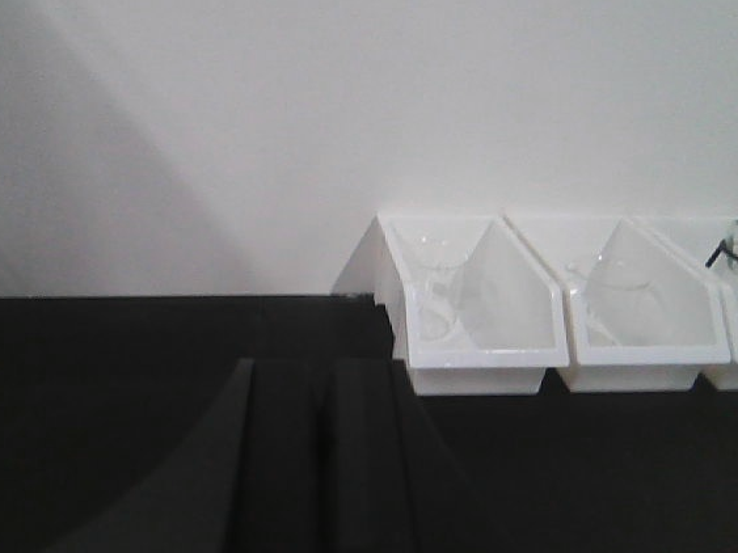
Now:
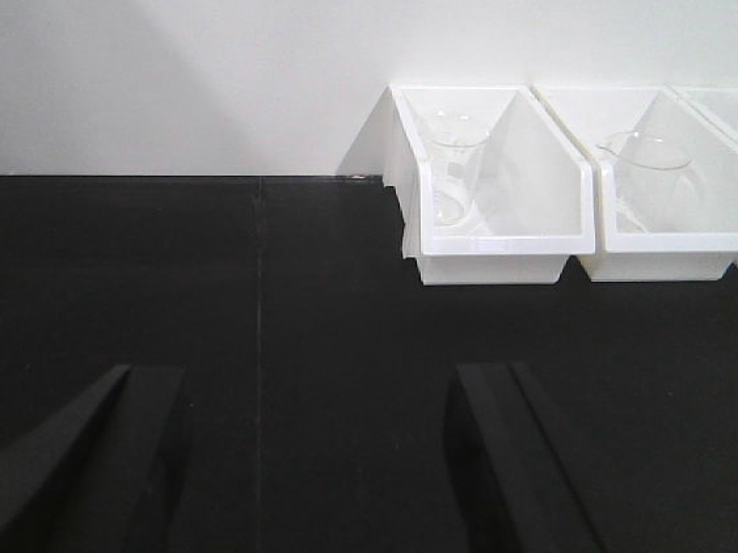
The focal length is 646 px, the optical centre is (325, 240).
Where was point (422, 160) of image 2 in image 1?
[407, 281]
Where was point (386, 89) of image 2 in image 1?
[374, 219]
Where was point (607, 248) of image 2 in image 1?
[580, 361]
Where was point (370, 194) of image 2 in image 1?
[362, 311]
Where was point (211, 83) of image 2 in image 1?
[218, 213]
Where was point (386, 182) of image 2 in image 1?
[377, 300]
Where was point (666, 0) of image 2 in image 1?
[617, 142]
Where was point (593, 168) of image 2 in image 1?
[561, 288]
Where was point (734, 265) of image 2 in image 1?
[702, 376]
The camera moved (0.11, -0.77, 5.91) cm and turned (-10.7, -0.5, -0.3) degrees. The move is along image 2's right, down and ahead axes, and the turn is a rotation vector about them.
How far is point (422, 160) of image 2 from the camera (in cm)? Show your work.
In image 1: (407, 281)
Lens distortion: small
Corrected for the turn = (407, 281) rotated by (10.7, 0.5, 0.3) degrees = (413, 160)
Parallax in x = 413 - 422 = -9 px, too small to triangulate
Estimated depth ≈ 55.9 cm
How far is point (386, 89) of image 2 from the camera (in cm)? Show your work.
In image 1: (374, 219)
Lens distortion: small
Corrected for the turn = (374, 219) rotated by (10.7, 0.5, 0.3) degrees = (381, 96)
Parallax in y = 96 - 89 = 7 px, too small to triangulate
Estimated depth ≈ 69.6 cm
